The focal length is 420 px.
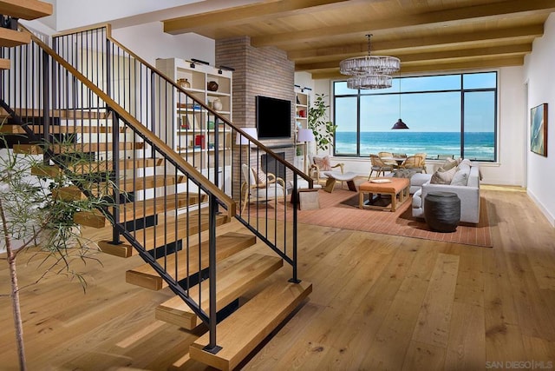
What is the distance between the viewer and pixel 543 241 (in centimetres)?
511

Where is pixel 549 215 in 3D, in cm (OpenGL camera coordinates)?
(409, -44, -636)

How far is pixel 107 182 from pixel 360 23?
5.49m

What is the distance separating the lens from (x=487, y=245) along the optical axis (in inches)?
196

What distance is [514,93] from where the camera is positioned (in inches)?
407

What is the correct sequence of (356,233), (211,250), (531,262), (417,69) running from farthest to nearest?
(417,69)
(356,233)
(531,262)
(211,250)

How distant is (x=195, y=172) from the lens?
92.0 inches

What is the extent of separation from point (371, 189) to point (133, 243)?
4963mm

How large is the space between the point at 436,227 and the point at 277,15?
3.55 m

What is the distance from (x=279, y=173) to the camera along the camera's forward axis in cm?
916

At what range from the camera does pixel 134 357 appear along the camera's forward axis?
2.52m

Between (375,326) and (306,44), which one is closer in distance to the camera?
(375,326)

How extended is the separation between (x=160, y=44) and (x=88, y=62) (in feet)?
3.76

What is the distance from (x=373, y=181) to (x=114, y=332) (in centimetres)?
564

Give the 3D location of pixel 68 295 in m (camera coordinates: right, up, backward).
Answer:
(-1.71, -0.90, -3.46)

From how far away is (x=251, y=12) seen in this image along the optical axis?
228 inches

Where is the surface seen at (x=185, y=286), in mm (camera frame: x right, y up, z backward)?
(-634, -691, -2902)

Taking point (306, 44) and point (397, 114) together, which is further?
point (397, 114)

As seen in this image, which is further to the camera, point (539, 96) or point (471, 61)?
point (471, 61)

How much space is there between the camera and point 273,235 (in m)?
5.51

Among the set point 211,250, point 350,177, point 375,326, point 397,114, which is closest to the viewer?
point 211,250

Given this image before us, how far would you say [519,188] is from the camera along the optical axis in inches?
394

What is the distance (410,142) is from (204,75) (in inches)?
834
